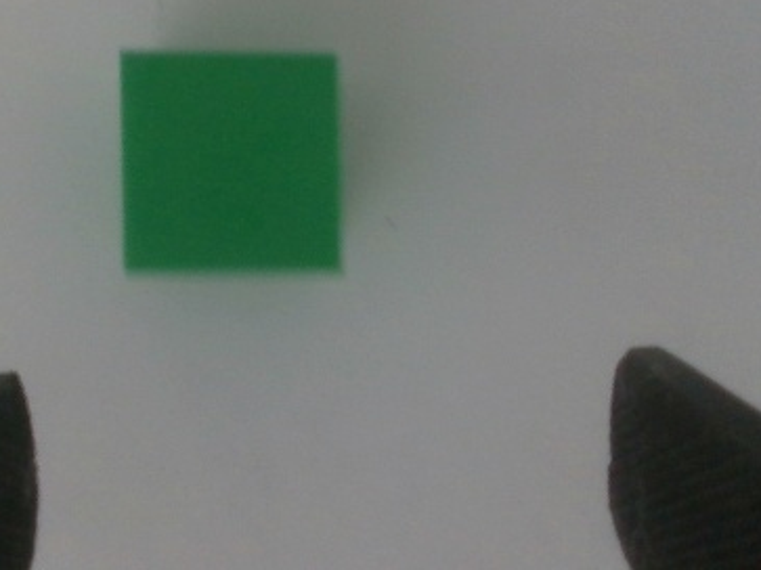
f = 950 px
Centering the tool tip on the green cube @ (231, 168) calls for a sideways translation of 2.0 cm left.
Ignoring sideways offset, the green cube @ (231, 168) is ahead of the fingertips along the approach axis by 10.2 cm.
